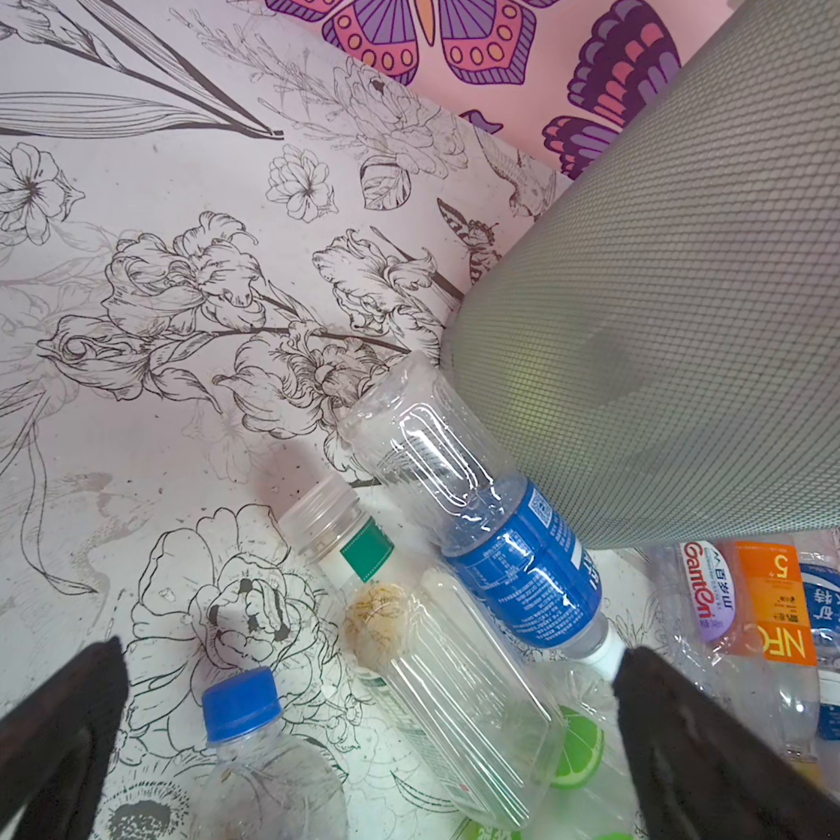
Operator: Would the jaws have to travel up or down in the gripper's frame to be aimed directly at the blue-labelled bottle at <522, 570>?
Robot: Down
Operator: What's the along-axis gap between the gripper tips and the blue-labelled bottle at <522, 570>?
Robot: About 5 in
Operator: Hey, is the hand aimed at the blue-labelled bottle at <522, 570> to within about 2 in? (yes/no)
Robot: No
